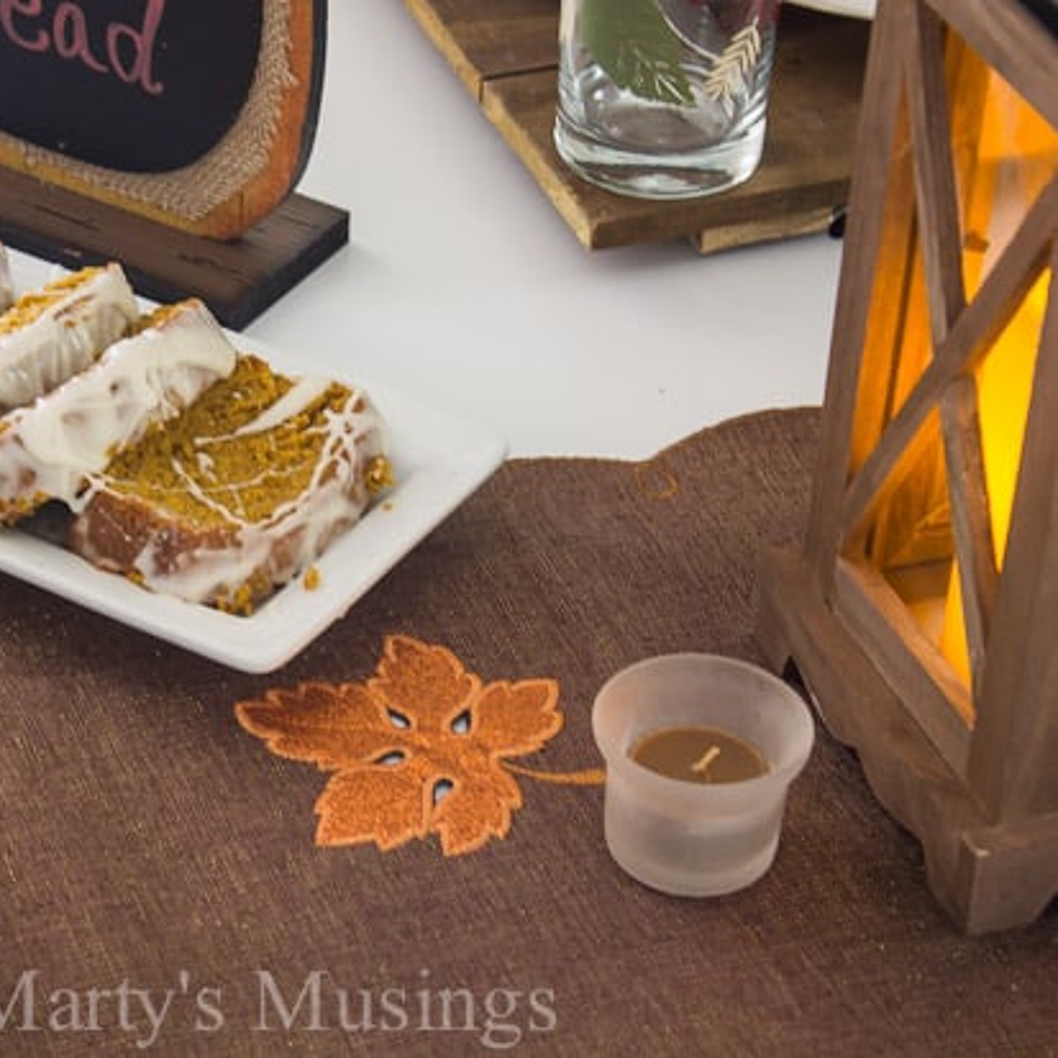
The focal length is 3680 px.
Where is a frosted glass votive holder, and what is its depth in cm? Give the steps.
Pixel: (698, 808)
Edges: (687, 895), (708, 654)
Size in the image = sqrt((708 - 687)**2 + (895 - 654)**2) = 242 px
True size ~ 6.4 cm
Depth = focal length * true size / size in the image = 3680 * 6.4 / 242 = 97.3 cm
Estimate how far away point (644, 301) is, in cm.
121.8
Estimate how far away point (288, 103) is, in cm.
117.5
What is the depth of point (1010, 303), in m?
0.91
